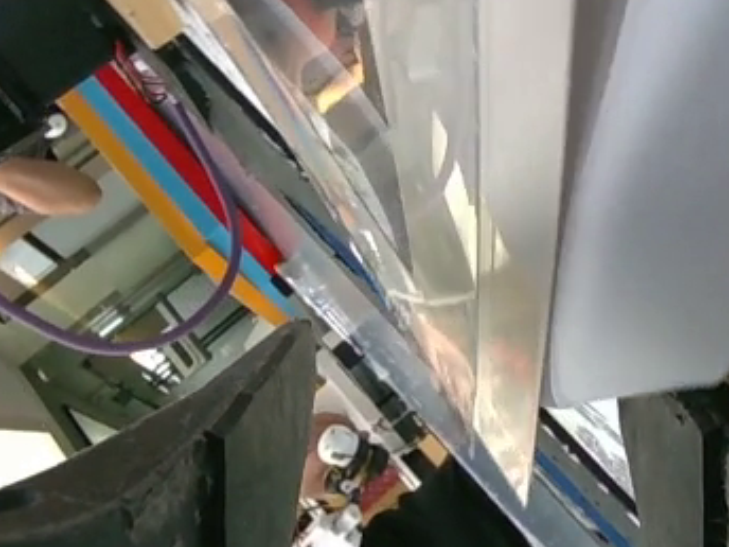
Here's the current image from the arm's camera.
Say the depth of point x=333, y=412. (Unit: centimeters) 111.5 cm
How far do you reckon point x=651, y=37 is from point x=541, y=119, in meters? 0.016 m
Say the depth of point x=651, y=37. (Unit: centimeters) 5.7 cm
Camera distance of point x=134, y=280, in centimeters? 638.6 cm
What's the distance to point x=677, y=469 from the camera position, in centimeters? 10.7 cm
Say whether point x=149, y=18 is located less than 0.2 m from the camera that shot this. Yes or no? No
